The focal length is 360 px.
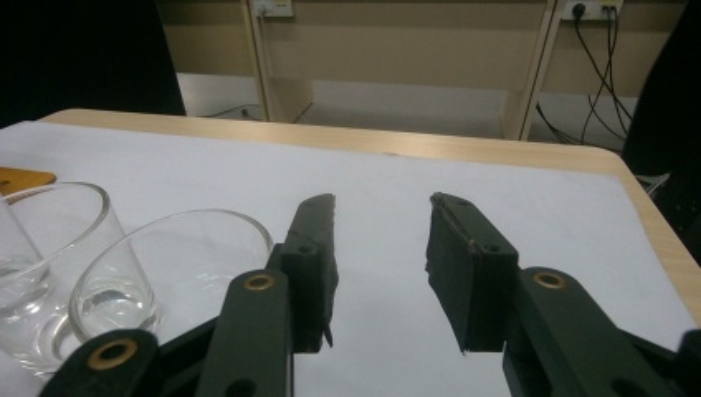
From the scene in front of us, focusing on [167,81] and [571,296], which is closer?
[571,296]

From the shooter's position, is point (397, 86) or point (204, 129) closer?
point (204, 129)

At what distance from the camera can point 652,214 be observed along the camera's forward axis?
31.1cm

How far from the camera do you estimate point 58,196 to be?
19.0cm

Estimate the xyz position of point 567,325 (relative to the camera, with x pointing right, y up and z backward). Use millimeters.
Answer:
(34, -20, -56)

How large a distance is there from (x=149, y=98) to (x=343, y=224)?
1.441 meters

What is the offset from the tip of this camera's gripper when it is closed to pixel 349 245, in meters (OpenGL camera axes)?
(-0.009, -0.028, -0.154)

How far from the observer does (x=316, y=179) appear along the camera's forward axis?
1.123ft

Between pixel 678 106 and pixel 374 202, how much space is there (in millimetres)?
1261

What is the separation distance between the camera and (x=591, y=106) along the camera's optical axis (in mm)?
1960

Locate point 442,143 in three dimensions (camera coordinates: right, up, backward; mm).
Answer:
(111, 68, -435)

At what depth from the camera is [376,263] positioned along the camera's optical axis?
0.821ft

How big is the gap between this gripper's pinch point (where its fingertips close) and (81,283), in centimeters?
11.1

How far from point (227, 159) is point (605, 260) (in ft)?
1.133

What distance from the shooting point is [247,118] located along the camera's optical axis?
7.017 feet

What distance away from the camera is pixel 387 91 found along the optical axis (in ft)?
8.086

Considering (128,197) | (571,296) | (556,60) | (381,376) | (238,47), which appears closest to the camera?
(571,296)

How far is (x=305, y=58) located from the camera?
1.618m

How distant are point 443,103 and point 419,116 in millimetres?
274

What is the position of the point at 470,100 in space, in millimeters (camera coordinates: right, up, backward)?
(767, 634, -2294)

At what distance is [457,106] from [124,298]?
2283 mm

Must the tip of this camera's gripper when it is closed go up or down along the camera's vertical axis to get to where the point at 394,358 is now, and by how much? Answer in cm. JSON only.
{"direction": "down", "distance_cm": 7.9}

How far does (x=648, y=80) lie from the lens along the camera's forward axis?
1.092 m

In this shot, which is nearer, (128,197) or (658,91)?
(128,197)

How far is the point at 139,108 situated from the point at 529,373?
1684mm

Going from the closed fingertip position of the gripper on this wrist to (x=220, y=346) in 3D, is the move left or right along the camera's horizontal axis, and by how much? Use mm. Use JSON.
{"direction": "left", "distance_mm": 28}

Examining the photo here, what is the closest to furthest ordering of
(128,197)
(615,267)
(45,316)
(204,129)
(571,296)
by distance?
(571,296) < (45,316) < (615,267) < (128,197) < (204,129)
